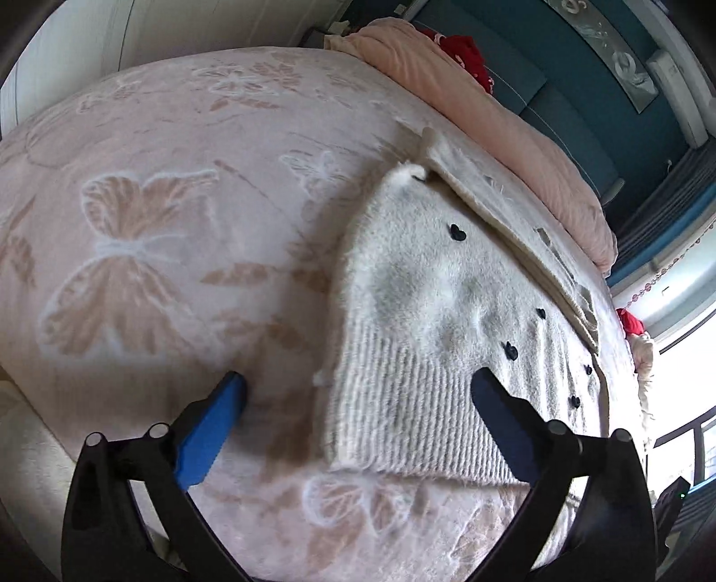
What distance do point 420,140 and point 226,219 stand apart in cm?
37.7

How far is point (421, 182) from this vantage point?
26.9 centimetres

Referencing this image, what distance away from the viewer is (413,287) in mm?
173

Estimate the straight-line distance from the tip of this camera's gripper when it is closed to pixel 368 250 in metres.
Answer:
0.070

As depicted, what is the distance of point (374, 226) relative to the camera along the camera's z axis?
0.183m

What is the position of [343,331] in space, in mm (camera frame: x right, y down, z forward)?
(-6, 18, 124)

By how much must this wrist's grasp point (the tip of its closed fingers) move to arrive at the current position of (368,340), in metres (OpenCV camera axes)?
(0.006, -0.011, 0.001)

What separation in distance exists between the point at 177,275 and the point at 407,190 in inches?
8.03

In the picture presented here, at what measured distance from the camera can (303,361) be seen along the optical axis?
12.3cm

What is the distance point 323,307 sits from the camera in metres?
0.143

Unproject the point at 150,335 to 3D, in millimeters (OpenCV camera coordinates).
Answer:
(-87, 19, 91)

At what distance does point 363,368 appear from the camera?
121mm

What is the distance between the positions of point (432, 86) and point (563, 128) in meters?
1.303

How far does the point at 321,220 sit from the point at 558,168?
1.315 m

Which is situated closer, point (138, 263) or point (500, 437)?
point (500, 437)

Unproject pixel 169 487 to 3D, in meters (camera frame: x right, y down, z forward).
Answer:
(-0.043, 0.045, 0.039)

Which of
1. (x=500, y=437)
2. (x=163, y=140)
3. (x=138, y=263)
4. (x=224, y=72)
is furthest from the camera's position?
(x=224, y=72)

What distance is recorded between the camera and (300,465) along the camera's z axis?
3.83 inches

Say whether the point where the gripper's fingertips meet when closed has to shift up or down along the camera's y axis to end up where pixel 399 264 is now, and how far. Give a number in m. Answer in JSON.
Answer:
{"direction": "up", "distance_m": 0.052}

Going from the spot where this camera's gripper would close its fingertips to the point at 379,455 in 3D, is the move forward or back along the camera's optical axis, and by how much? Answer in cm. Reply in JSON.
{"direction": "back", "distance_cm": 2.4}

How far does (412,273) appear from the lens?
0.593 feet

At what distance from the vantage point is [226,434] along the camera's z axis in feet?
0.266

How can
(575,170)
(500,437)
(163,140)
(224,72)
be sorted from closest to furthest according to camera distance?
(500,437), (163,140), (224,72), (575,170)

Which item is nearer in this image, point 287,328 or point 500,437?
point 500,437

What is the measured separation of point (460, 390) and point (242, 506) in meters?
0.132

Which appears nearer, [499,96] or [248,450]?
[248,450]

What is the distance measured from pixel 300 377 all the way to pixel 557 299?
40.3 centimetres
